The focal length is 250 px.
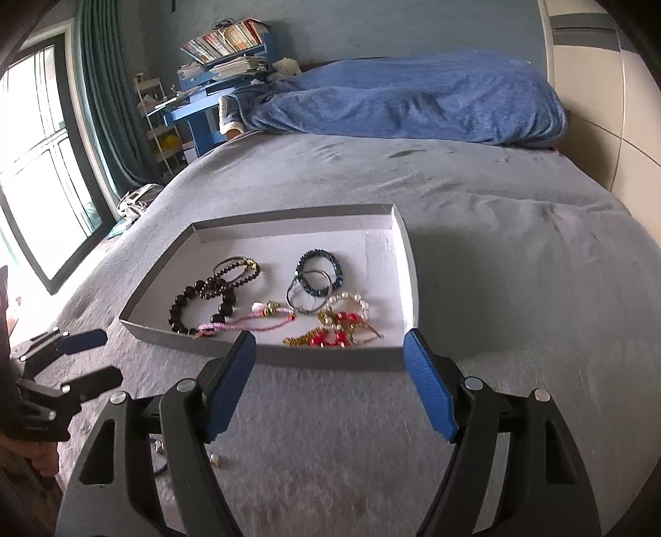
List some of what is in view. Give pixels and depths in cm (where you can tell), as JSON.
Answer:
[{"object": "pink cord bracelet", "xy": [255, 324]}, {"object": "grey tray", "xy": [330, 359], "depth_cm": 16.9}, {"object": "black bead bracelet", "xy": [177, 306]}, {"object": "blue bead bracelet", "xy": [332, 260]}, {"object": "window", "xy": [32, 186]}]

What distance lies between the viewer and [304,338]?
205 mm

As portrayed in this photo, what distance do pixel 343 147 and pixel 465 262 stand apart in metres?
0.53

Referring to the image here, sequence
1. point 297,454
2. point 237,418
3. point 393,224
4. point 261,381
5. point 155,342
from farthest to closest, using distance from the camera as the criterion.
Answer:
point 393,224, point 155,342, point 261,381, point 237,418, point 297,454

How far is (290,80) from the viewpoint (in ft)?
3.31

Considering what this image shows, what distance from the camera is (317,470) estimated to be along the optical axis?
125 mm

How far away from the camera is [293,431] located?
0.489 ft

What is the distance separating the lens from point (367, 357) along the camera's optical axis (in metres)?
0.16

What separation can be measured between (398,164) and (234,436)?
1.747 ft

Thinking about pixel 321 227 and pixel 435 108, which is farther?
pixel 435 108

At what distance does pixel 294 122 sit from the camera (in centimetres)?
85.0

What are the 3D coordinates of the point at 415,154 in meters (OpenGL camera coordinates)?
(0.213, 0.281, -0.541)

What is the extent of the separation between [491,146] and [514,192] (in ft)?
1.29

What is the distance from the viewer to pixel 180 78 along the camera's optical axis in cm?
122.9

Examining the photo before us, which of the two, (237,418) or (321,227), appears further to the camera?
(321,227)

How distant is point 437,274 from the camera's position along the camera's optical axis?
24.3cm

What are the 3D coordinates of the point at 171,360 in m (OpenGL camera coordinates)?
(-0.151, -0.086, -0.202)

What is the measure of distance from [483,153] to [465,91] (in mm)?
349
